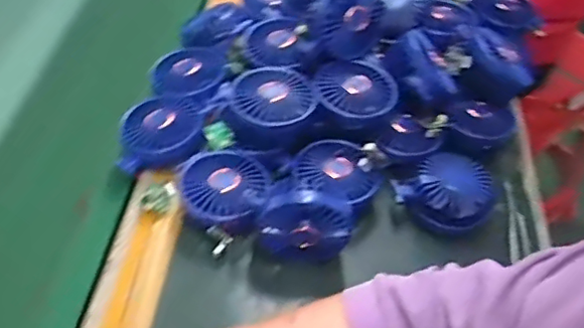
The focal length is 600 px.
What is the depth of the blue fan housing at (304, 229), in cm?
56.4
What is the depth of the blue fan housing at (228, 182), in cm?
59.8
